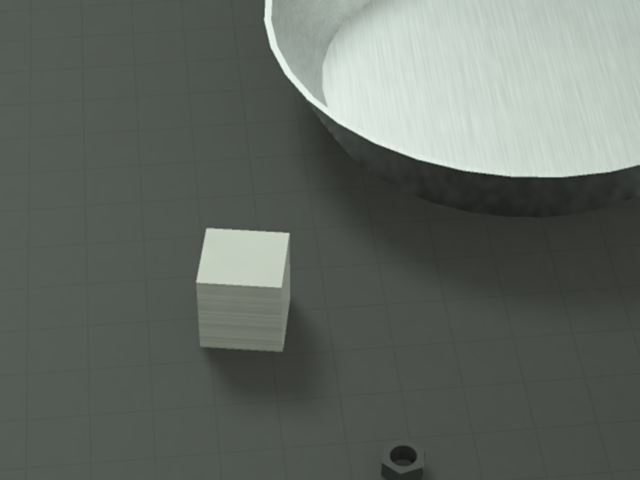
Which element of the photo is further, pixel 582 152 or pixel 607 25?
pixel 607 25

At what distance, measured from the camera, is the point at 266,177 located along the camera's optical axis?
35.05 inches

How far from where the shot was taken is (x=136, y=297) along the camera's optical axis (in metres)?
0.83

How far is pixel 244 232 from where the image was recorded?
808 millimetres

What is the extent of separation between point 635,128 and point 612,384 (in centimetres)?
16.2

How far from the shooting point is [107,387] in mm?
795

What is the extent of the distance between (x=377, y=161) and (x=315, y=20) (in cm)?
11.6

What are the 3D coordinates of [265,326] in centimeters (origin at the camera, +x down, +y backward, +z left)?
(3.6, -80.0, 2.3)

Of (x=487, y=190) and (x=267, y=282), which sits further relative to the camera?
(x=487, y=190)

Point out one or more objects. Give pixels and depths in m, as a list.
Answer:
- block (243, 289): 0.786 m

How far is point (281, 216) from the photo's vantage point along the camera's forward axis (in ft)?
2.86

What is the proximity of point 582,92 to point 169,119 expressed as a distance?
0.650 feet

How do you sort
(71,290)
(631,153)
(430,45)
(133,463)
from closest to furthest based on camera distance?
(133,463) → (71,290) → (631,153) → (430,45)

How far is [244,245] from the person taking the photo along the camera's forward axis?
0.80 meters

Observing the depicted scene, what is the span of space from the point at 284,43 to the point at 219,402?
197 mm

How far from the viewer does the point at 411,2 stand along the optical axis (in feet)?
3.22

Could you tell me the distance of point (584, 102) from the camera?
0.92m

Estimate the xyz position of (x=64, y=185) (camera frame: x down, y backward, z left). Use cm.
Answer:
(-2.5, -88.6, 11.7)
